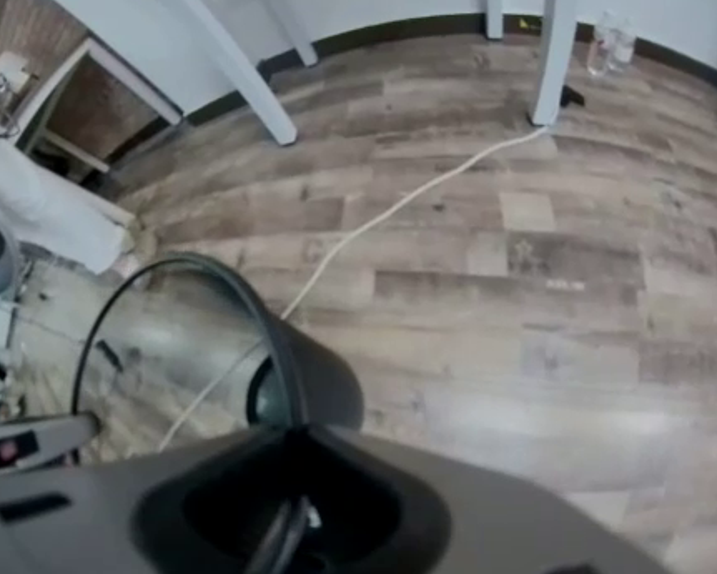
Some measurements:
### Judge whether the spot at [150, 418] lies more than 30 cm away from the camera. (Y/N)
Y.

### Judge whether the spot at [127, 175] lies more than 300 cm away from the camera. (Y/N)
N.

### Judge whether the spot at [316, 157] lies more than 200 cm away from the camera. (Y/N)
N.

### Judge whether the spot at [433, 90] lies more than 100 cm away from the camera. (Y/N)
N.

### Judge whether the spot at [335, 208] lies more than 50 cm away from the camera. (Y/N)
Y.

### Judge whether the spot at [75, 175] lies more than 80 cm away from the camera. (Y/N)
Y.

